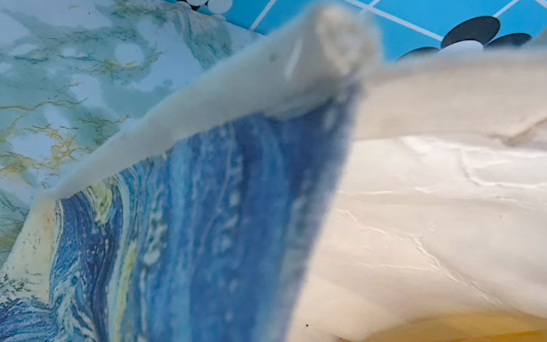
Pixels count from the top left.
the spot at [87, 22] depth (from camera): 38 cm
range to the spot at [368, 4]: 54 cm
the spot at [353, 319] camera distance: 36 cm
the spot at [530, 193] to the spot at [353, 319] dist: 19 cm
proximity winner the spot at [102, 115] vs the spot at [530, 193]: the spot at [530, 193]
depth reading for the spot at [393, 242]: 27 cm
the spot at [64, 46] depth (from camera): 36 cm
Distance (the spot at [64, 46], the spot at [368, 4]): 32 cm
